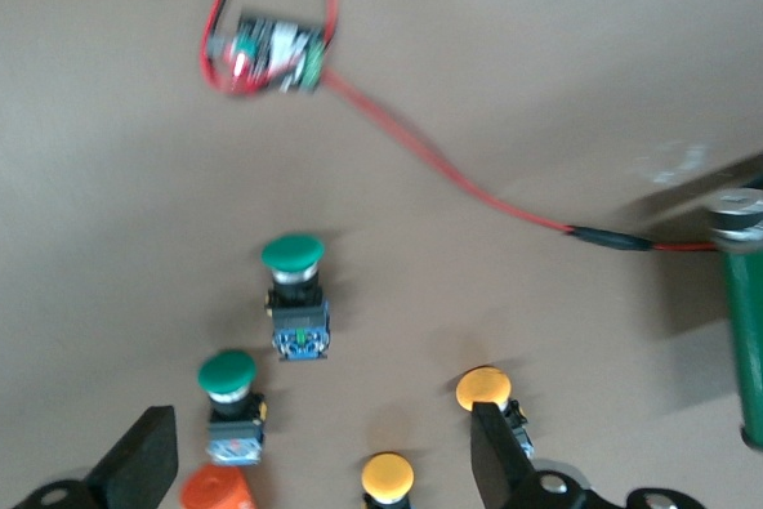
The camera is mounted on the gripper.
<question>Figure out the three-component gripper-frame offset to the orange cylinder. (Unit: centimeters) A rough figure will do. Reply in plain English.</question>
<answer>Go 9 cm to the left, 15 cm down and 18 cm forward.</answer>
